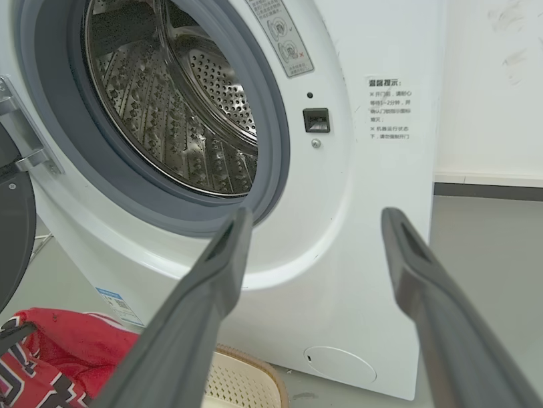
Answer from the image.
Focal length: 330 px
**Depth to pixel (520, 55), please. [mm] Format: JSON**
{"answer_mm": 635}

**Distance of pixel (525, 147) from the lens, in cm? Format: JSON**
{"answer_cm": 73.1}

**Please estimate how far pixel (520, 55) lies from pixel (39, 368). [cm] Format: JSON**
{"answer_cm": 93.0}

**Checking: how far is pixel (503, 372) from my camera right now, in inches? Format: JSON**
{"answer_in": 2.2}

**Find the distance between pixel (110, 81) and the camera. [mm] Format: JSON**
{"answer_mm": 551}

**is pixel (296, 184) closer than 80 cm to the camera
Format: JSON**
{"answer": true}

